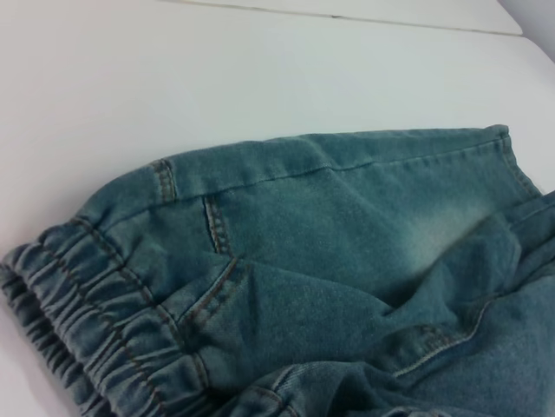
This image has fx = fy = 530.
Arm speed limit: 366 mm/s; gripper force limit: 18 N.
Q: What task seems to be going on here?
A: Handling or folding clothing
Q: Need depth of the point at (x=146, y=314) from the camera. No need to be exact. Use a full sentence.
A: The z-distance from the camera to the point at (x=146, y=314) is 0.23 m.
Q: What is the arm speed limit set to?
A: 366 mm/s
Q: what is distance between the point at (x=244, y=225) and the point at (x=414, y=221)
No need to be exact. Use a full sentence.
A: A straight line from the point at (x=244, y=225) to the point at (x=414, y=221) would be 0.16 m long.
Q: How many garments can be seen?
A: One
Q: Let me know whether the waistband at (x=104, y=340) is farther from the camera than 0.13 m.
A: Yes.
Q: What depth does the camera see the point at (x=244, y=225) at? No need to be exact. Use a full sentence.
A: Relative to the camera, the point at (x=244, y=225) sits at a depth of 0.31 m.
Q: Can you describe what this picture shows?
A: A pair of blue-green denim trousers with a gathered elastic waist lies partly crumpled on a white surface.
